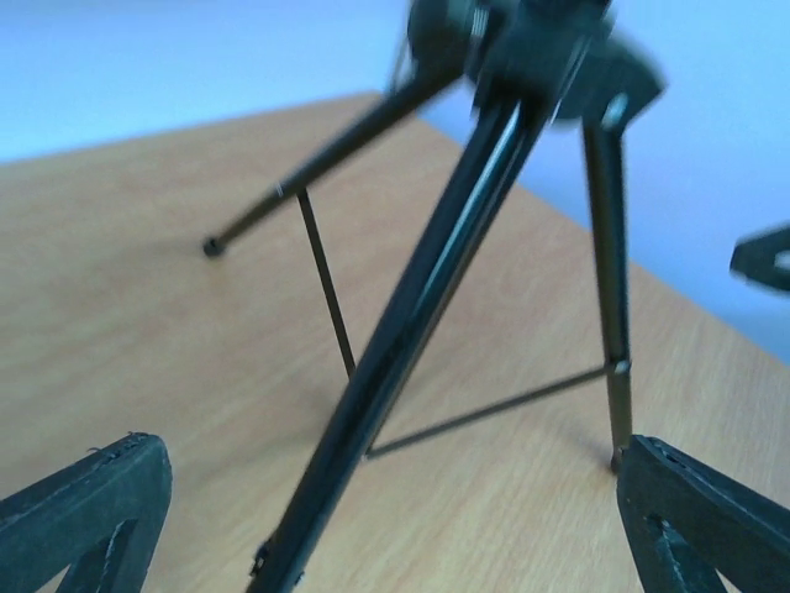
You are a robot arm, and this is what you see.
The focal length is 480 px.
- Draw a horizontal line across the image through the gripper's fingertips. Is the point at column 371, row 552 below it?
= yes
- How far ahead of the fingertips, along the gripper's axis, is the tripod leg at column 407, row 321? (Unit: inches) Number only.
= 2.0
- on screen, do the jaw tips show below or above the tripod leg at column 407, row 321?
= below
